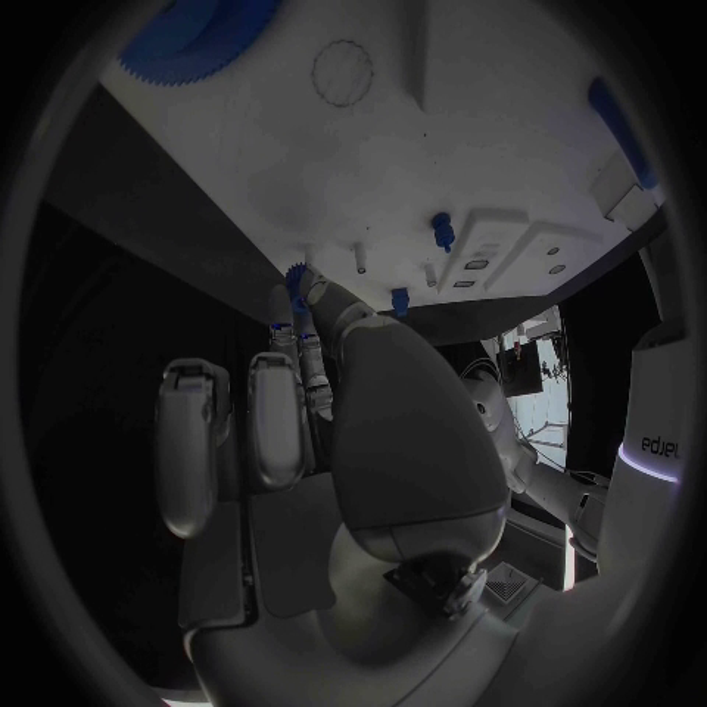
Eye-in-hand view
Operator: Please identify which of the point at x=245, y=299 and the point at x=296, y=249 is nearest the camera.
Robot: Closer: the point at x=296, y=249
Operator: closer one? the point at x=287, y=161 / the point at x=498, y=242
Robot: The point at x=287, y=161, by the look of it.
Operator: From the camera, how far is the point at x=504, y=371 in cm?
Robot: It's roughly 133.4 centimeters from the lens.
Operator: Estimate the distance from the camera to the point at x=414, y=259. (in cm)
Robot: Looks like 17.2 centimeters.
Operator: Quick sanity check: the point at x=514, y=267 more than 40 centimeters out from the camera?
Robot: no
